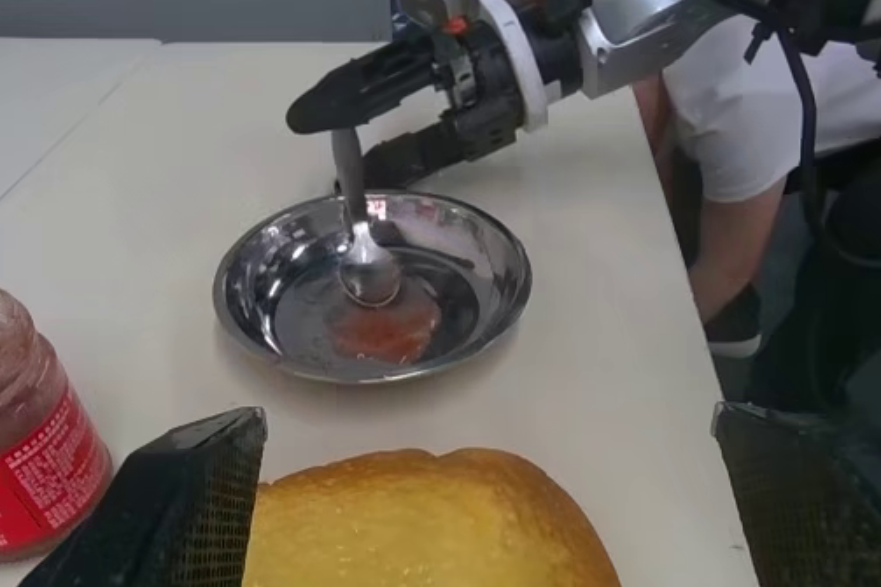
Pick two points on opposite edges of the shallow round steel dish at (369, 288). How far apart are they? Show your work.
Real size ≈ 13.4 cm
Edges: (214, 288), (529, 288)
Apparent size = 529 - 214 = 315 px
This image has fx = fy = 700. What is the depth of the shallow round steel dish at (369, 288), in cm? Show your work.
Depth = focal length × real size / apparent size = 700 × 13.4 / 315 = 29.8 cm
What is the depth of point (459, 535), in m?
0.20
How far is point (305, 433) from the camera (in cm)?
26.6
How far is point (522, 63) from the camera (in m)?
0.31
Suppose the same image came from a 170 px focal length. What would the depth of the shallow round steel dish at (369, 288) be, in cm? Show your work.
Depth = focal length × real size / apparent size = 170 × 13.4 / 315 = 7.2 cm
